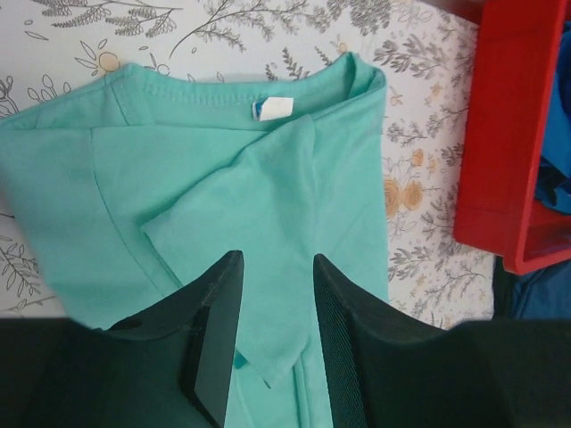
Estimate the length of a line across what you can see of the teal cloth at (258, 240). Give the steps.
True size: about 27.8 cm
Opposite edges: (30, 244), (386, 239)
Apparent size = sqrt((386 - 30)^2 + (244 - 239)^2) = 356 px
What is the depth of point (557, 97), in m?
0.419
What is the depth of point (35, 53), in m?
0.172
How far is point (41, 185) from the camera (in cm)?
18.2
